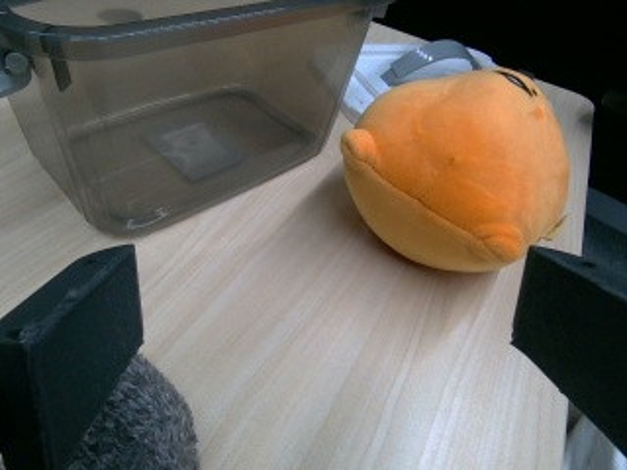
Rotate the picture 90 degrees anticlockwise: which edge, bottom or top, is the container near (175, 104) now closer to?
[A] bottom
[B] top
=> A
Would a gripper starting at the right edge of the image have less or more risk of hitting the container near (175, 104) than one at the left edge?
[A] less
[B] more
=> A
